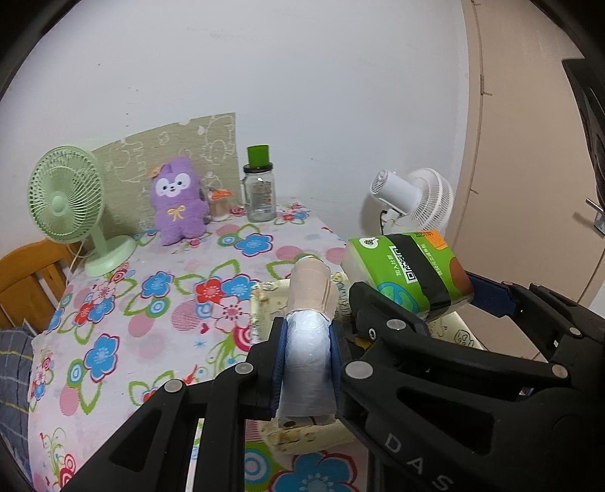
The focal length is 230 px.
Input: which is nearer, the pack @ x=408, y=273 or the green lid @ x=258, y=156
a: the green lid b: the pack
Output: b
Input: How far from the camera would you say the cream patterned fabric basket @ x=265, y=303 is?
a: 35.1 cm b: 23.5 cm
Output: b
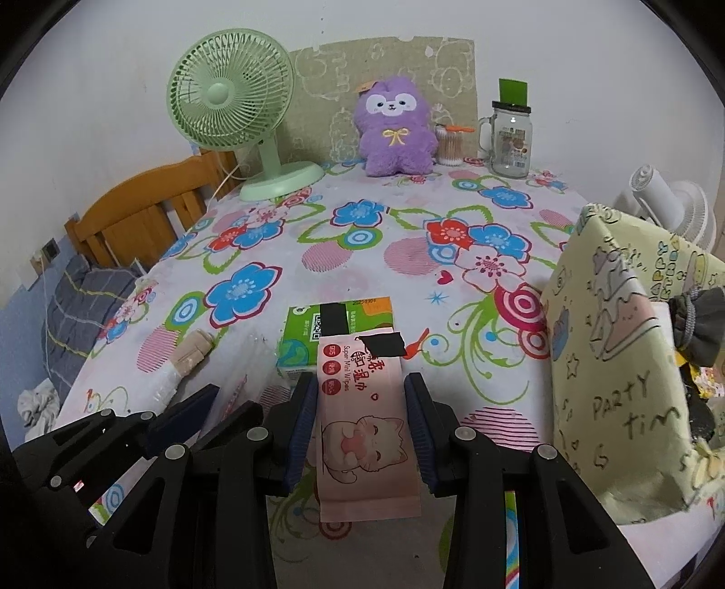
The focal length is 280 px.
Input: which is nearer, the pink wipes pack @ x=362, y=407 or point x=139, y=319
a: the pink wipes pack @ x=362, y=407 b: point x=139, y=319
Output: a
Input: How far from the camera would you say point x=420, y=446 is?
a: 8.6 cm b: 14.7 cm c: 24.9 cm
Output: a
